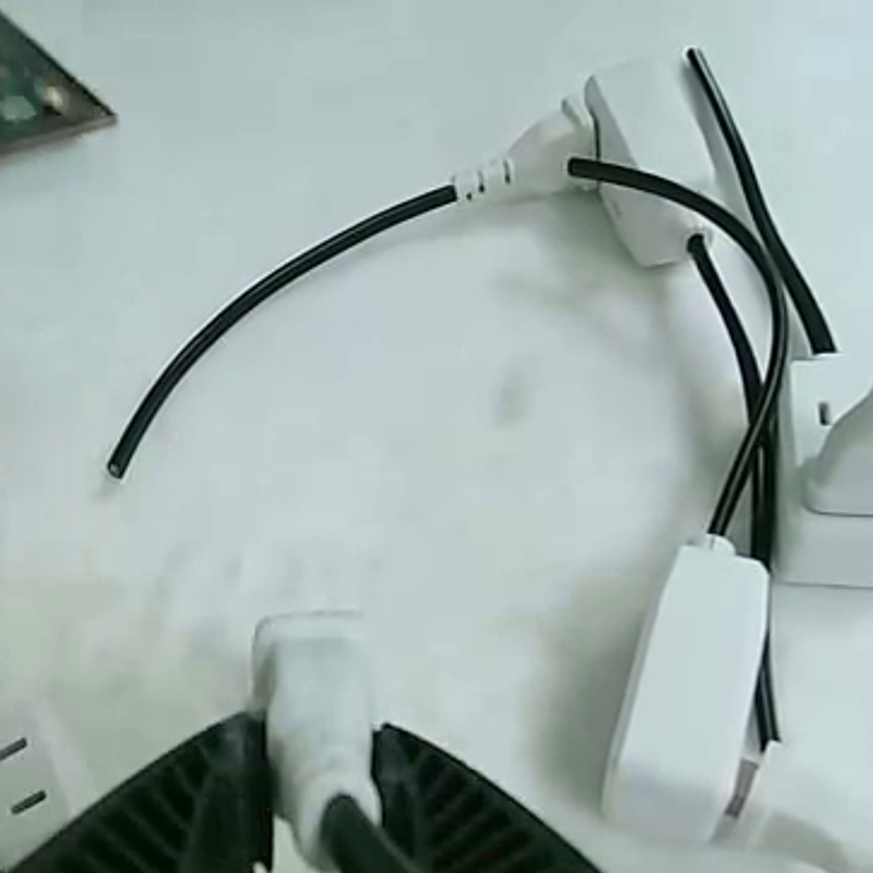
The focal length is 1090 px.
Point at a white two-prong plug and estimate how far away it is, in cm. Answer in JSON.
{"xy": [304, 662], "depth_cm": 13.8}
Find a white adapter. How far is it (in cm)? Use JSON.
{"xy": [689, 686], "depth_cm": 19.8}
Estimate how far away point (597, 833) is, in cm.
21.2
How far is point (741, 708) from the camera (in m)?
0.196
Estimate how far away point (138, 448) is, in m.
0.278
